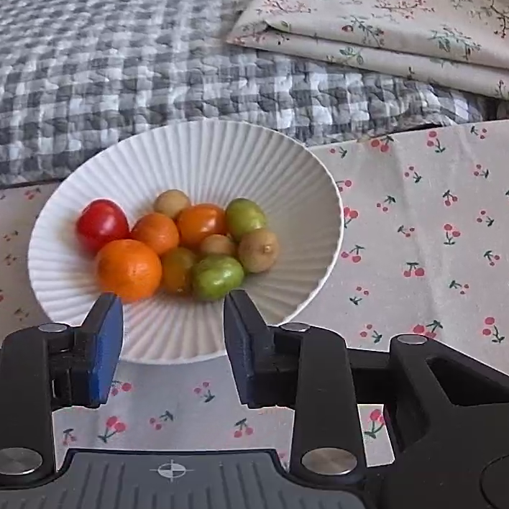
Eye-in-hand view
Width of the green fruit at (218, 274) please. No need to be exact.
The green fruit at (218, 274): about 3 cm.
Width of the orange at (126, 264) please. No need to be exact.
The orange at (126, 264): about 4 cm.
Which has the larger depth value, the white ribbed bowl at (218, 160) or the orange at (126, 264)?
Looks like the white ribbed bowl.
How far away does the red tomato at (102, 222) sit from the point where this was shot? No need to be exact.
Maybe 36 cm.
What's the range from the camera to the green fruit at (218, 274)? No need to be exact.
Maybe 32 cm.
